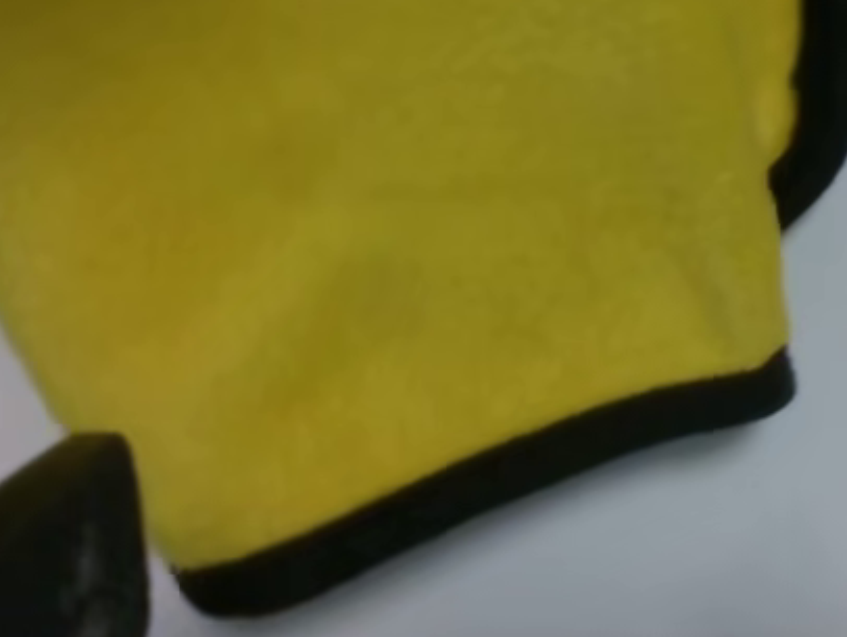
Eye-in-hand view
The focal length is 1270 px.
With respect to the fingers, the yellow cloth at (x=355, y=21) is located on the left.
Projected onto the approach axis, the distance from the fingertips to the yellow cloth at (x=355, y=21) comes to 3.8 in.
